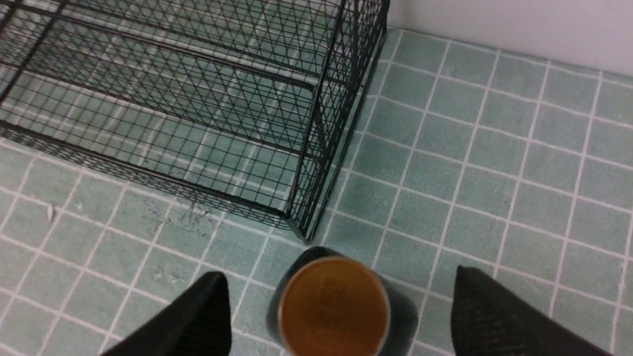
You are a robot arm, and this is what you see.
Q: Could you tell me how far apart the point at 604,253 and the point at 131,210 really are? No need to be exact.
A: 41 cm
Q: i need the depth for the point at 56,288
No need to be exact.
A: 40 cm
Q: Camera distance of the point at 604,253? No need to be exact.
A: 37 cm
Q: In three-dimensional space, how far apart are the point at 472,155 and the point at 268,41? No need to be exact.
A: 23 cm
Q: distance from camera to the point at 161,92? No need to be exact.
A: 45 cm
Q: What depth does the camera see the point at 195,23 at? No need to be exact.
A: 47 cm
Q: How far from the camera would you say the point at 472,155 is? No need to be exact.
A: 40 cm
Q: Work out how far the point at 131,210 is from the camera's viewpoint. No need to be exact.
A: 41 cm
